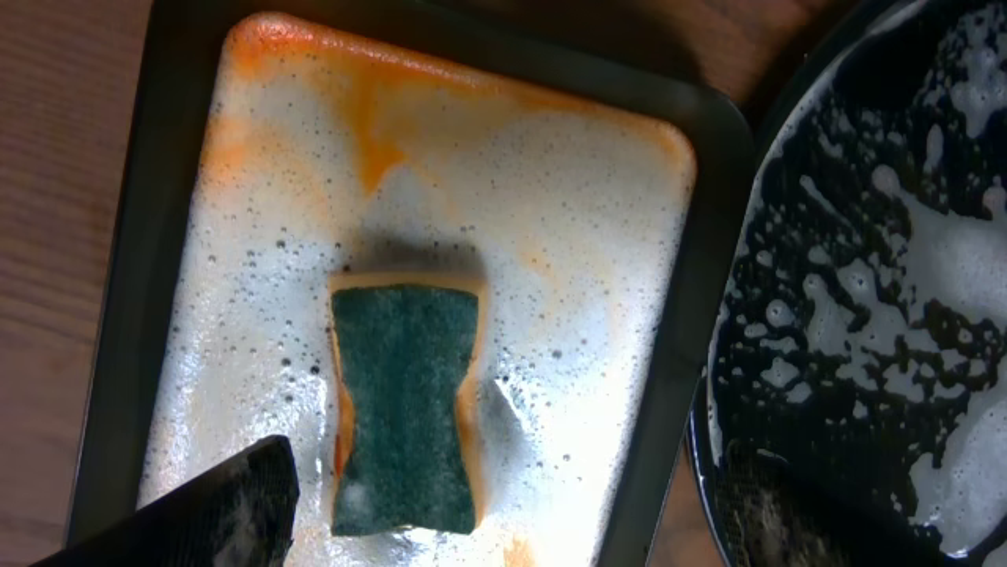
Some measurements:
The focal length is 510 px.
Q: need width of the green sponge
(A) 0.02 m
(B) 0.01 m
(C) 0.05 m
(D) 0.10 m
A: C
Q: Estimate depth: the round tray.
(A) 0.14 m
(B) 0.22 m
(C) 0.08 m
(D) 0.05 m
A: B
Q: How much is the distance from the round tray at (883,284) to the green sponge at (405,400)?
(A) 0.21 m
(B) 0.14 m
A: A
